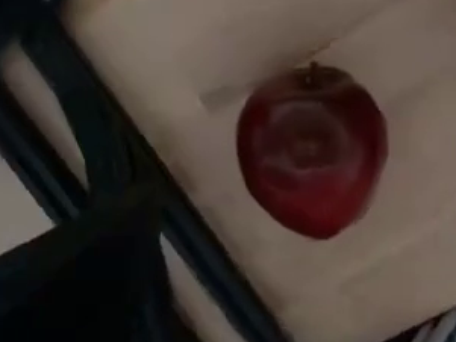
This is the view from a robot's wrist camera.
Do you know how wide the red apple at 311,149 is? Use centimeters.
Around 9.0 centimeters, I'd say.

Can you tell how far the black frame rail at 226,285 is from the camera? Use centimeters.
It's about 32.8 centimeters away.

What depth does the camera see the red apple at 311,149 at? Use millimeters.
264 millimeters from the camera.

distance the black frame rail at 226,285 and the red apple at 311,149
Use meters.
They're about 0.126 meters apart.

